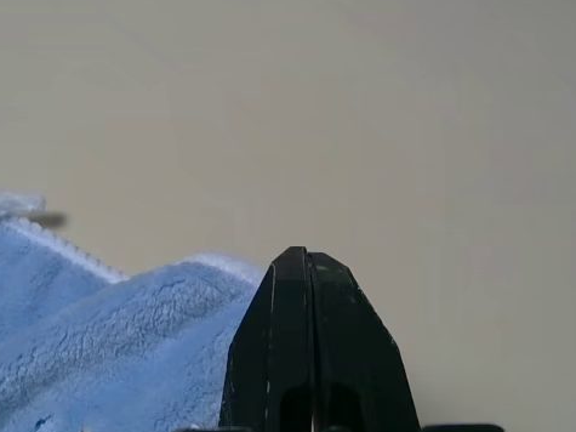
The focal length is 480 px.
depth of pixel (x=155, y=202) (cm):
23
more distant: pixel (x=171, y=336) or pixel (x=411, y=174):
pixel (x=411, y=174)
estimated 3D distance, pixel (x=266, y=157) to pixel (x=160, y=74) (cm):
9
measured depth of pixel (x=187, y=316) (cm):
18
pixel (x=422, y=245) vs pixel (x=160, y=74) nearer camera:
pixel (x=422, y=245)
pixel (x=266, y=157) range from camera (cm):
26
